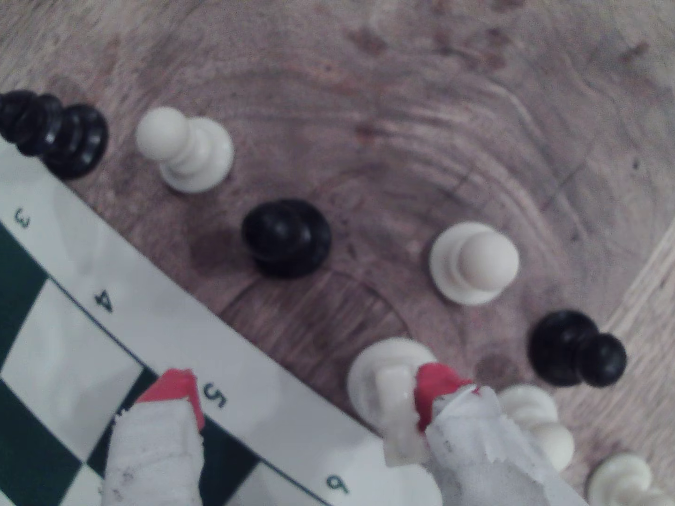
The point at (304, 450) and the point at (157, 131) differ in depth, and the closer of them is the point at (157, 131).
The distance between the lens and the point at (318, 152) is 0.135 m.
From where the picture was taken, the point at (546, 280) is about 0.129 m away.
